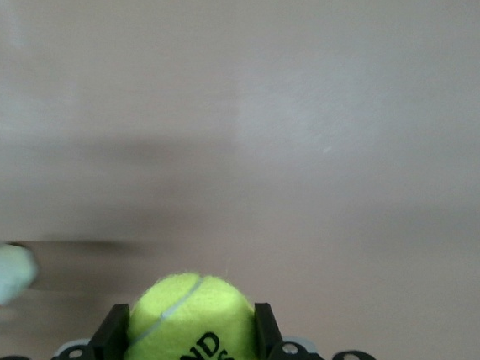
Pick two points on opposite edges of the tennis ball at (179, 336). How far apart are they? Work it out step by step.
Actual size ≈ 5.3 cm
Edge pixels: (128, 336), (255, 336)
Size in the image = 255 - 128 = 127 px
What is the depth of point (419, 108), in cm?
40.7
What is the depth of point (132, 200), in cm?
44.3
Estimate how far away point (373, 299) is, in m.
0.46
